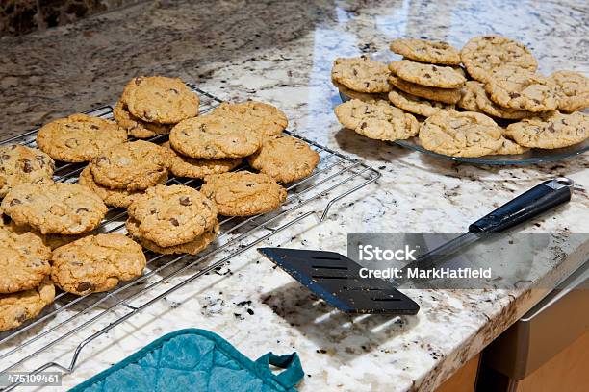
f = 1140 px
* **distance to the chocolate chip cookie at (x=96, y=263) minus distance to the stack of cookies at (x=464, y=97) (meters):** -0.29
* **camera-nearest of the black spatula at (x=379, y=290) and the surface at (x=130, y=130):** black spatula at (x=379, y=290)
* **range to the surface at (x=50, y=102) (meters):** 1.33
